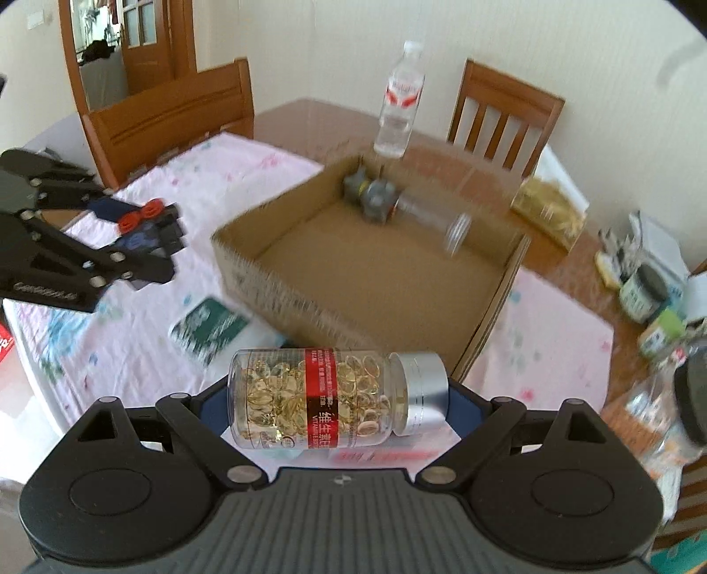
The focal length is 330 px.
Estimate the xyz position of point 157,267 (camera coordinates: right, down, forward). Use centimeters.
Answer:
(-11.0, -2.1, 17.2)

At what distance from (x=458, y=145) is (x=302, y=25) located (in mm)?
924

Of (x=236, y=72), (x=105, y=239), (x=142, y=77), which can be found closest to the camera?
(x=105, y=239)

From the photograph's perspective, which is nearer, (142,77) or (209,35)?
(209,35)

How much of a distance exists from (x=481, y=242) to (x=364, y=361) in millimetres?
329

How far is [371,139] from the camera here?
596 mm

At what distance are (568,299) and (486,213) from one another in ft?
0.588

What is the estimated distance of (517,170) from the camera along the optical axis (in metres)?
1.058

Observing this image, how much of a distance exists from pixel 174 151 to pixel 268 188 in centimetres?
32.3

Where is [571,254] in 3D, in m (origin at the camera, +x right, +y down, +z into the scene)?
(0.385, -0.082, 0.452)

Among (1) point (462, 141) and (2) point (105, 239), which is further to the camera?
(1) point (462, 141)

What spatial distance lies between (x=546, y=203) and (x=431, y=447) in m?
0.430

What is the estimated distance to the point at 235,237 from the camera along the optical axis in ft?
1.031

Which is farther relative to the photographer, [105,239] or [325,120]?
[325,120]

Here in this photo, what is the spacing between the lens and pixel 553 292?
389 mm

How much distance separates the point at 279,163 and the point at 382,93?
101.9cm

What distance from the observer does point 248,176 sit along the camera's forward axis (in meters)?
0.477

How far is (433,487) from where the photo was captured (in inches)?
2.08

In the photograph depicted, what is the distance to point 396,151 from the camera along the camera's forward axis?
55.3 cm

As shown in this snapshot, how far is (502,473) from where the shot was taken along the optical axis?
0.174ft

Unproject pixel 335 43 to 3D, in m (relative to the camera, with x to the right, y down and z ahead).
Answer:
(-0.030, -1.154, 1.123)

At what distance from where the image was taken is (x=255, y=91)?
1533 millimetres

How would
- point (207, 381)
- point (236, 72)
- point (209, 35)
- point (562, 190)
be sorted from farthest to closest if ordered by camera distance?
point (209, 35)
point (236, 72)
point (562, 190)
point (207, 381)
